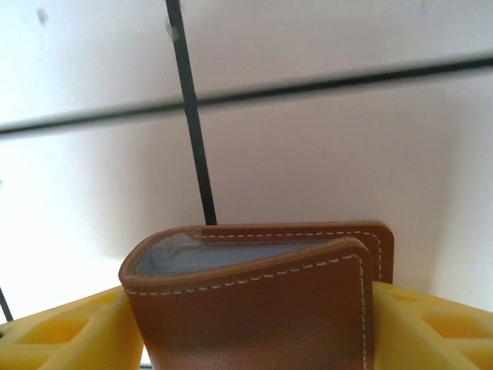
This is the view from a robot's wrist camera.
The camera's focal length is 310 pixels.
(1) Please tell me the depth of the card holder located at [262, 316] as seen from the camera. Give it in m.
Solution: 0.078 m
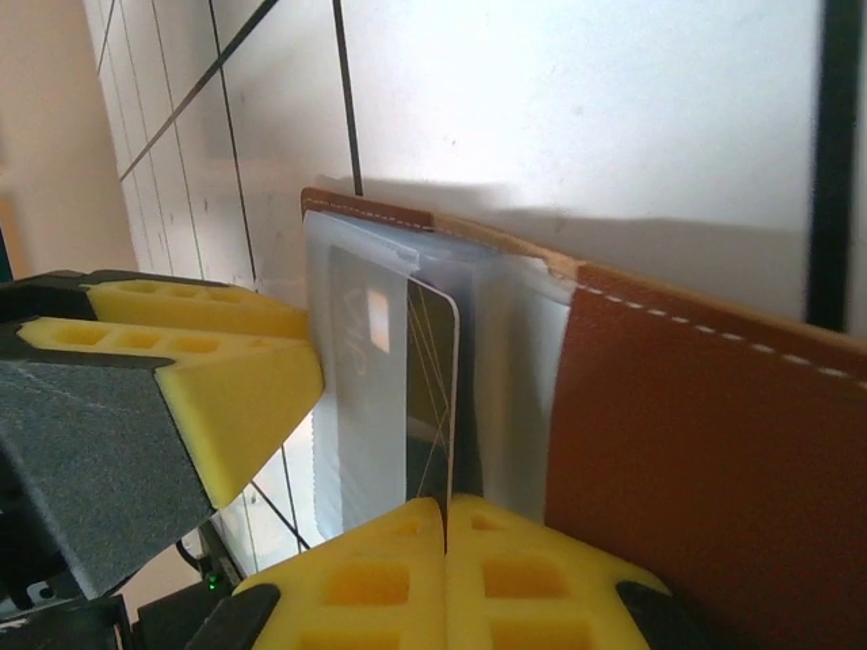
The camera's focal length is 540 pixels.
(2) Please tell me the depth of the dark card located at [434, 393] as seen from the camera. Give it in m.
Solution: 0.090 m
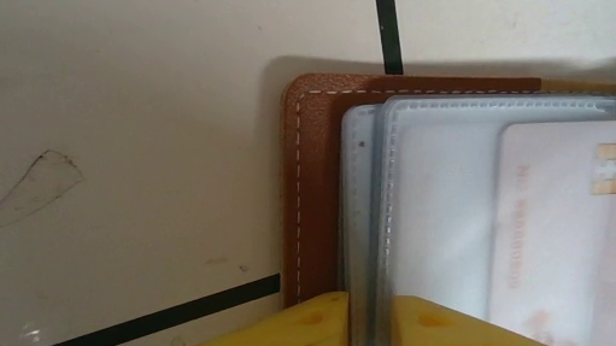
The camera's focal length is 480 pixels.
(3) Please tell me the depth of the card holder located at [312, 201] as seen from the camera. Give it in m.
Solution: 0.087 m
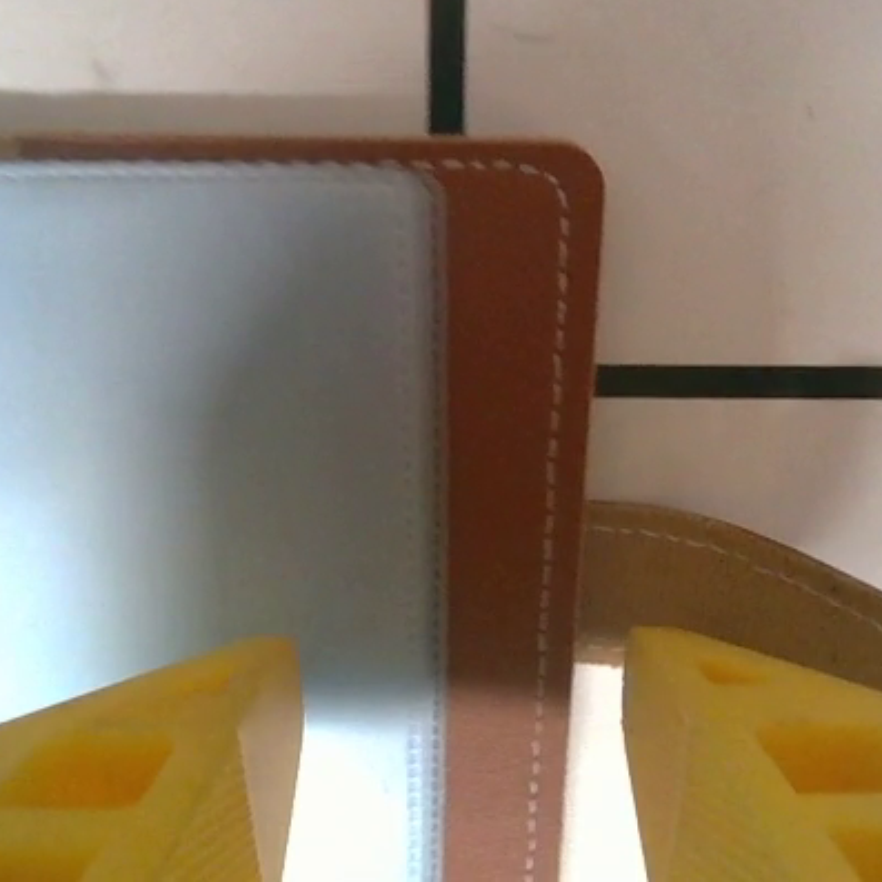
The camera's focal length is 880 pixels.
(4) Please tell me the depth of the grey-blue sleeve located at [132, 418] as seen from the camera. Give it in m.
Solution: 0.089 m
